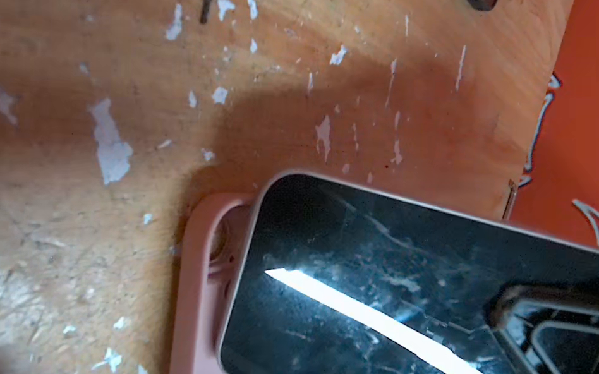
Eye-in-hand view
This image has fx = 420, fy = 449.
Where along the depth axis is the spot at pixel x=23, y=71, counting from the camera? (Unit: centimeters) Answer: around 8.1 cm
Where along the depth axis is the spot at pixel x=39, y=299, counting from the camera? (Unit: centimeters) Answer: around 9.5 cm
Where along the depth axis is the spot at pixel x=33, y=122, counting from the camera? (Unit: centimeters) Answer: around 8.5 cm
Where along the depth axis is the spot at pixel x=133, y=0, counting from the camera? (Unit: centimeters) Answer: around 9.7 cm
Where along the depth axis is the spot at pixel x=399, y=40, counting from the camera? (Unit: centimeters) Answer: around 21.3 cm
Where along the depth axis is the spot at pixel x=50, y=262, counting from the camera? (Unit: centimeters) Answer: around 9.5 cm
